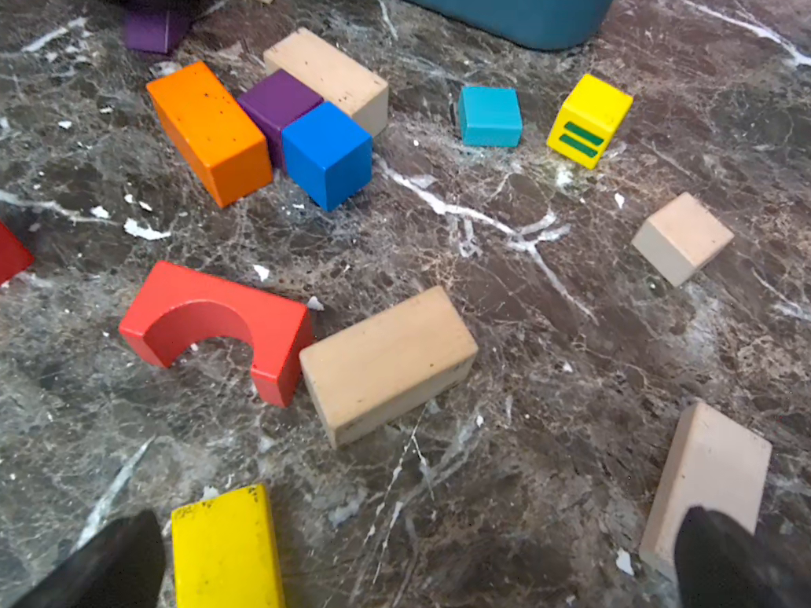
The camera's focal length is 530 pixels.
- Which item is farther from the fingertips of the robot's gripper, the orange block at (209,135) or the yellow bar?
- The orange block
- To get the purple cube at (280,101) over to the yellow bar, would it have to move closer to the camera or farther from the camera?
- Closer
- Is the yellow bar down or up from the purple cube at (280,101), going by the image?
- Down
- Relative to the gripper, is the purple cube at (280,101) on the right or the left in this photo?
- Left
